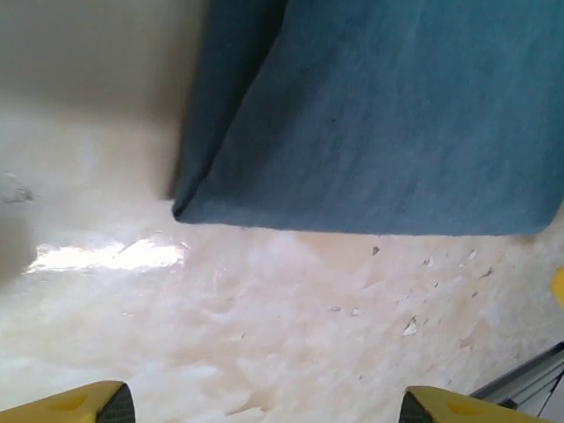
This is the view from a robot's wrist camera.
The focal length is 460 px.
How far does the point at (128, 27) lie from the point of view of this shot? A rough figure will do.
approx. 4 in
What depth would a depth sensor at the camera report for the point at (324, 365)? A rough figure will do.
approx. 8 in
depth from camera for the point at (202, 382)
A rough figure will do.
approx. 6 in
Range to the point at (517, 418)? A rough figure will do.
approx. 3 in
